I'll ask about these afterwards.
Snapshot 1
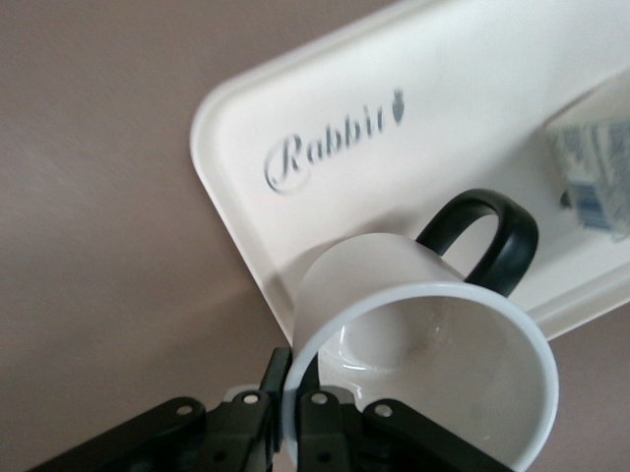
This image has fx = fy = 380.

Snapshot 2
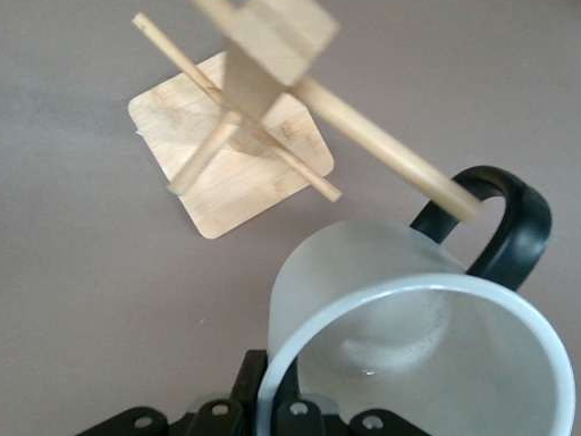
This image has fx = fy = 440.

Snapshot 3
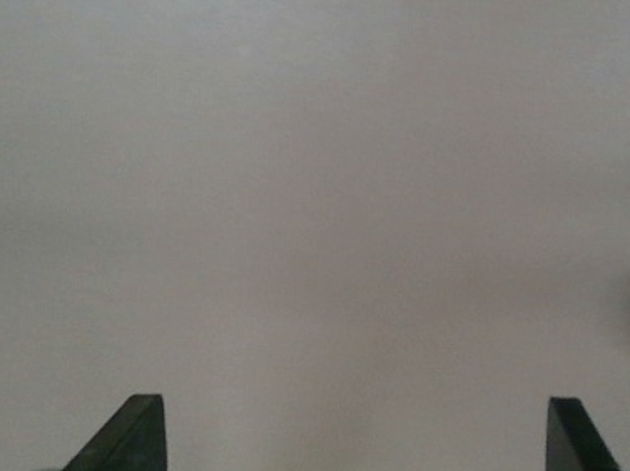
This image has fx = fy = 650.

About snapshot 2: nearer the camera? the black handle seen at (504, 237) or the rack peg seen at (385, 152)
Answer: the black handle
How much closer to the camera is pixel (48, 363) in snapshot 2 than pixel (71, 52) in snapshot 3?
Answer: 7.1 inches
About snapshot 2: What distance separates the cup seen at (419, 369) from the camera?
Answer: 8.0 inches
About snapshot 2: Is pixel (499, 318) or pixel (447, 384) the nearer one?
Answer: pixel (499, 318)
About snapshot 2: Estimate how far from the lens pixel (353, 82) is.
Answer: 18.9 inches
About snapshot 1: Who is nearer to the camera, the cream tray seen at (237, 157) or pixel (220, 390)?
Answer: the cream tray seen at (237, 157)
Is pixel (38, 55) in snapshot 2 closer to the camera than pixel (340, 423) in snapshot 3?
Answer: yes
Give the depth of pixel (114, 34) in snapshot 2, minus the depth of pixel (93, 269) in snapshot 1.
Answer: 8.9 inches
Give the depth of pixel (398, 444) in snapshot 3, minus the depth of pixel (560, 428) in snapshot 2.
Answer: 21.0 inches
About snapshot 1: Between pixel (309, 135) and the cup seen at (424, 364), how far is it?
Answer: 5.5 inches
